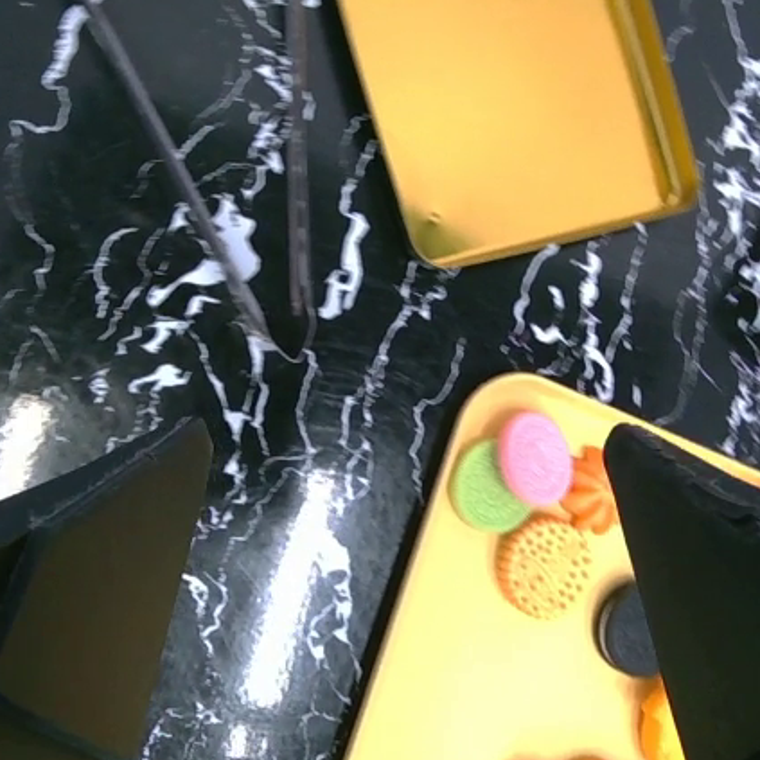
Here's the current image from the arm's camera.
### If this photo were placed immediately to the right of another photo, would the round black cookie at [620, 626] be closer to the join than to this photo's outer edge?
No.

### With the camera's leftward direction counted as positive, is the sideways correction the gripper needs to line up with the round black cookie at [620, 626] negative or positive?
Negative.

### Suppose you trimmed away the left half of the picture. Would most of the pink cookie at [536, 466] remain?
Yes.

